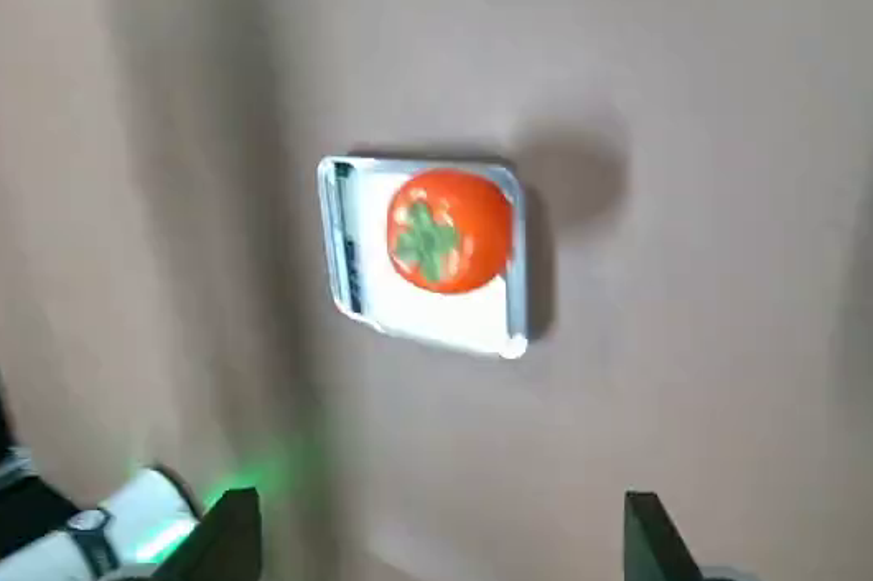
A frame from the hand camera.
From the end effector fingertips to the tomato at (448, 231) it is 24.8 cm.
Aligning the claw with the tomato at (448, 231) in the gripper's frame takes 1.2 cm left and 5.4 cm up.
